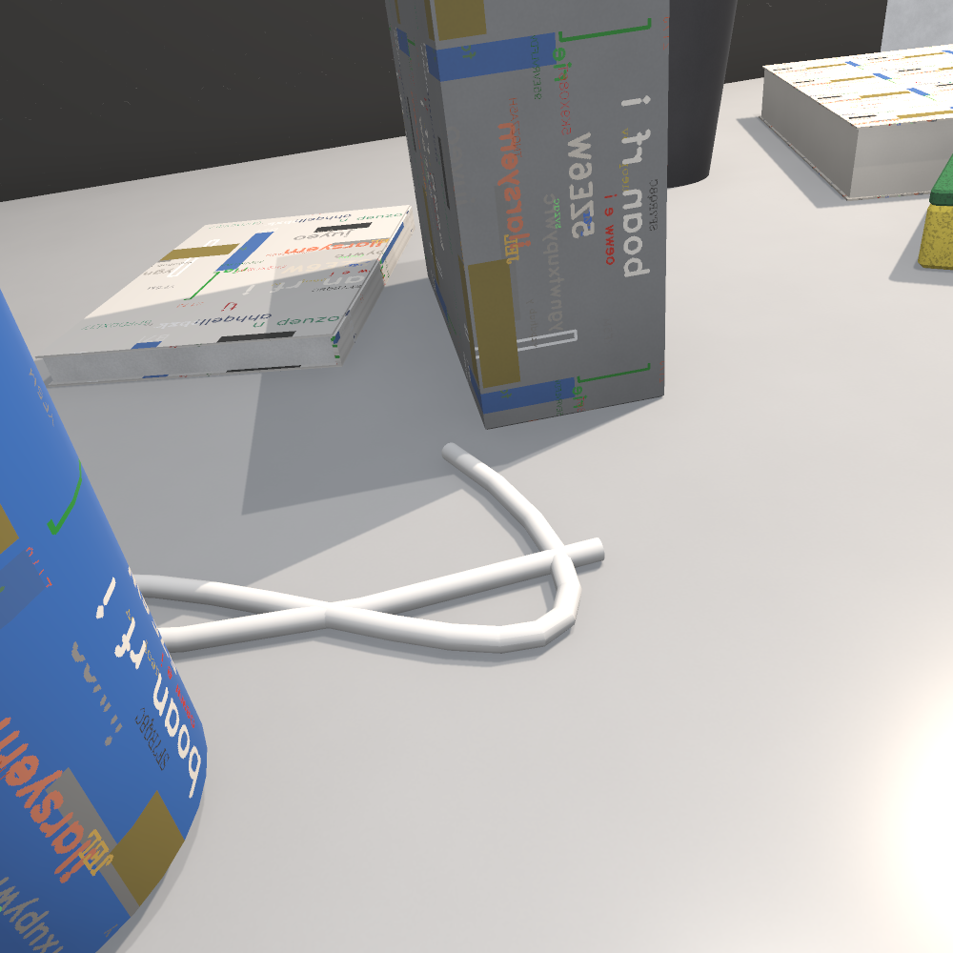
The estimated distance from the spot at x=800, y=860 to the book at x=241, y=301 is 302 mm.
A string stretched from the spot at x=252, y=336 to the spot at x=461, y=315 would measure 97 mm.
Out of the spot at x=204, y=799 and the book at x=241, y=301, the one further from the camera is the book at x=241, y=301.
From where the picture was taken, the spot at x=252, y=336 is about 309 mm away.
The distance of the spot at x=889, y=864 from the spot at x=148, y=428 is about 256 mm.
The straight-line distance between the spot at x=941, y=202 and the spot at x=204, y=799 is 326 mm.
